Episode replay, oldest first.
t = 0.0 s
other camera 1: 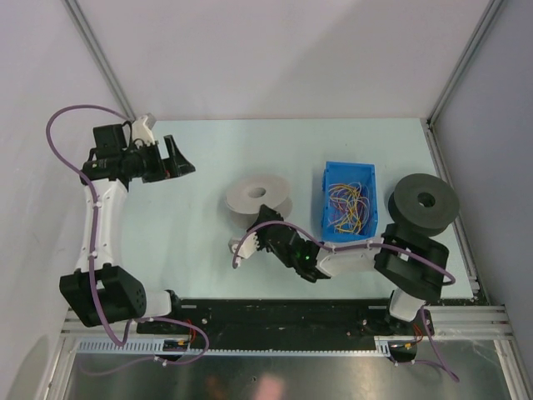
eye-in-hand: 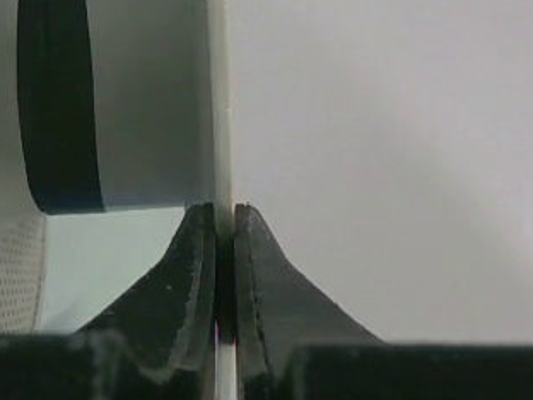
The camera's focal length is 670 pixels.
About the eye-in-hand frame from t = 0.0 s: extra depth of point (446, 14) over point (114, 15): 0.419 meters
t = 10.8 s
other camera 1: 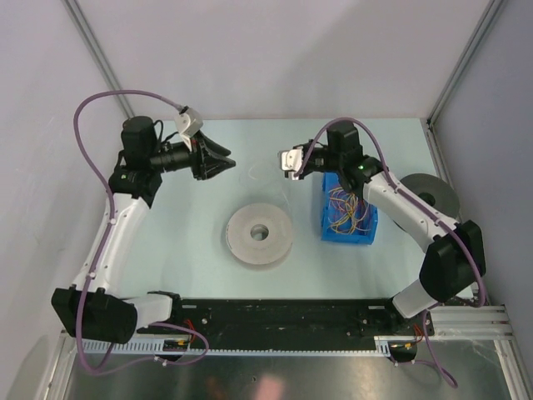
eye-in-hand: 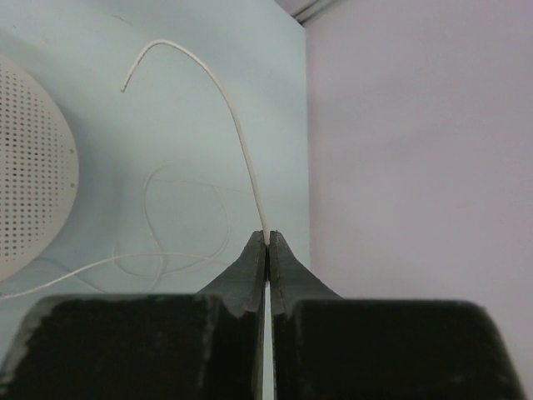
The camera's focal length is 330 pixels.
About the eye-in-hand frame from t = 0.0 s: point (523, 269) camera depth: 0.646 meters
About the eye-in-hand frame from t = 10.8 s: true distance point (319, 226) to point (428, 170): 0.217 meters
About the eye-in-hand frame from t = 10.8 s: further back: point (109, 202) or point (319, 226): point (319, 226)
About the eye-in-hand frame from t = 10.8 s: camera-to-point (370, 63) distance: 0.618 meters
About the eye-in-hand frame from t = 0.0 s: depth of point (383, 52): 0.611 meters
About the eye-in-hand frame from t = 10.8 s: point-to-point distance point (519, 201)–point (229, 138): 0.412 meters
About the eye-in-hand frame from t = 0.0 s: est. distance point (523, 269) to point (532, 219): 0.049 meters
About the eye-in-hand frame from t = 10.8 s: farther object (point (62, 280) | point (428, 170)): point (428, 170)
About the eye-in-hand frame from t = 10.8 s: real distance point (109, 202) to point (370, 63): 0.523 meters
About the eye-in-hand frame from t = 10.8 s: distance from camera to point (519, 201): 0.421 meters
